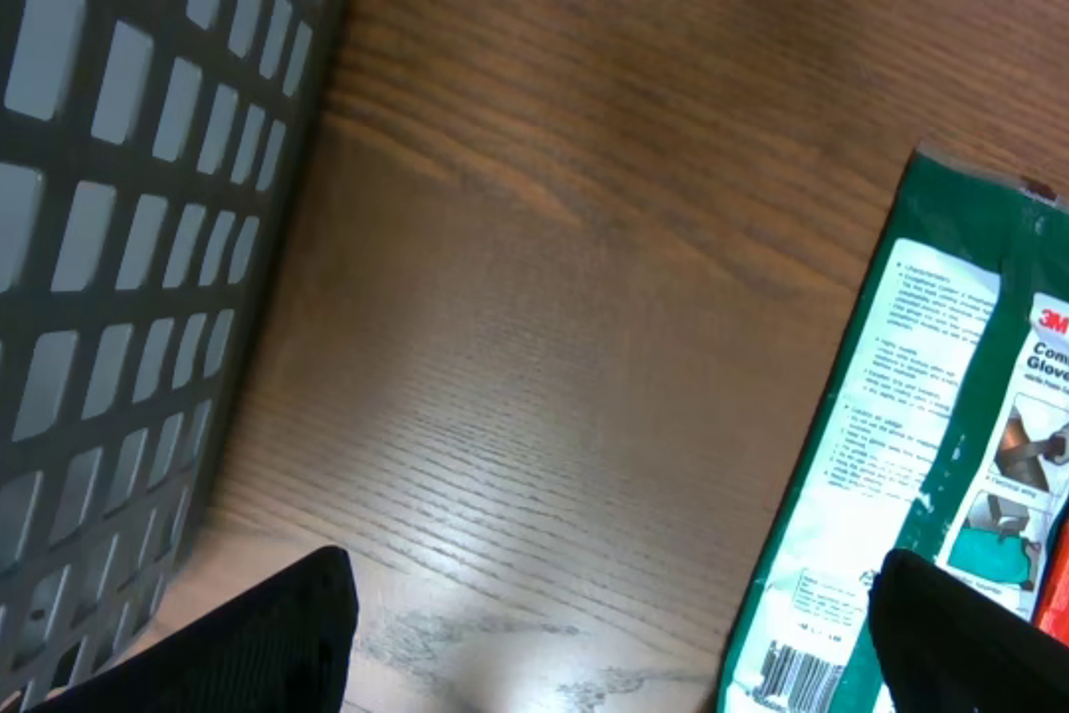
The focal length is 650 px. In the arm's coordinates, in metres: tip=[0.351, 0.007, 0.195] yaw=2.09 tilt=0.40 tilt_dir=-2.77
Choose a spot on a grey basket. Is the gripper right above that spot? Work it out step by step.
Grey basket: at (143, 98)
Going straight down, the gripper lands at: (579, 401)
Error right in the image ≈ -0.107 m
Error up in the image ≈ 0.091 m
Image right, in the arm's axes = (cos(yaw), sin(yaw)) = (cos(2.09), sin(2.09)) = (-0.496, 0.868)
Image up, in the arm's axes = (-sin(yaw), cos(yaw)) = (-0.868, -0.496)
Move = error right · image right + error up · image up = -0.107 · (-0.496, 0.868) + 0.091 · (-0.868, -0.496) = (-0.026, -0.138) m
New position = tip + move = (0.351, 0.007) + (-0.026, -0.138) = (0.325, -0.131) m
Distance to move = √((-0.026)² + (-0.138)²) = 0.140 m
Lined up (within 0.02 m)? 0.140 ≥ 0.02, so no
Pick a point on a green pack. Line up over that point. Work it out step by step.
Green pack: at (1006, 305)
Going straight down, the gripper lands at: (579, 401)
Error right in the image ≈ 0.193 m
Error up in the image ≈ 0.046 m
Image right, in the arm's axes = (cos(yaw), sin(yaw)) = (cos(2.09), sin(2.09)) = (-0.496, 0.868)
Image up, in the arm's axes = (-sin(yaw), cos(yaw)) = (-0.868, -0.496)
Move = error right · image right + error up · image up = 0.193 · (-0.496, 0.868) + 0.046 · (-0.868, -0.496) = (-0.136, 0.145) m
New position = tip + move = (0.351, 0.007) + (-0.136, 0.145) = (0.215, 0.152) m
Distance to move = √((-0.136)² + 0.145²) = 0.199 m
Lined up to begin with (within 0.02 m)? 0.199 ≥ 0.02, so no
